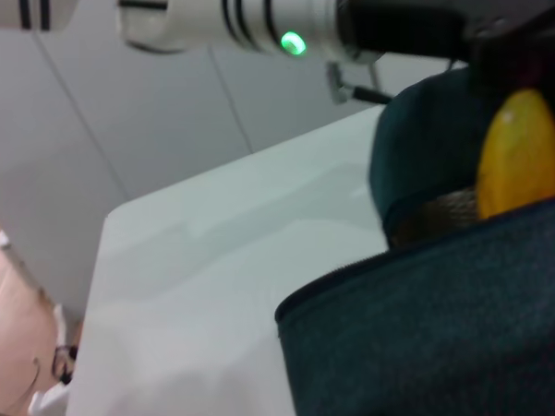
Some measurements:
* **deeper object, the spot at (246, 124) vs the spot at (162, 410):** The spot at (246, 124)
* **farthest of the spot at (261, 243) and the spot at (210, 199):** The spot at (210, 199)
* **the spot at (249, 88) depth estimate:** 1360 millimeters
* **camera-to-spot at (146, 304) distance:** 477 millimeters
* **depth at the spot at (237, 238):** 522 millimeters
